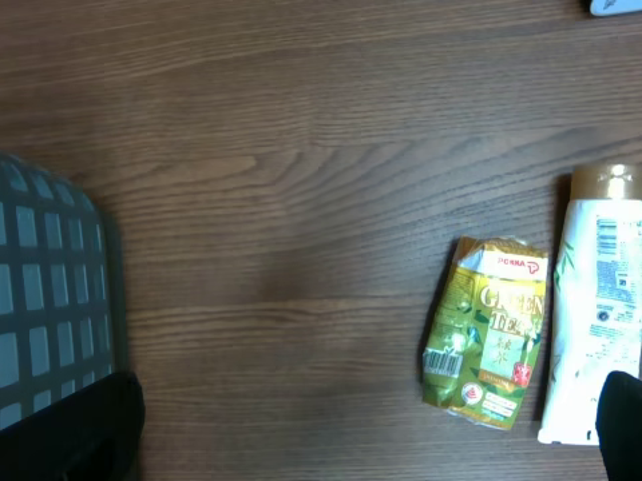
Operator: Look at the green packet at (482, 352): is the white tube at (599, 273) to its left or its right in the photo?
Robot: Right.
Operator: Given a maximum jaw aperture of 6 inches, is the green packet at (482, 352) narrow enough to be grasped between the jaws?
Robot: Yes.
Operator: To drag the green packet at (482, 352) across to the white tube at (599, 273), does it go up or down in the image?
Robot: Up.
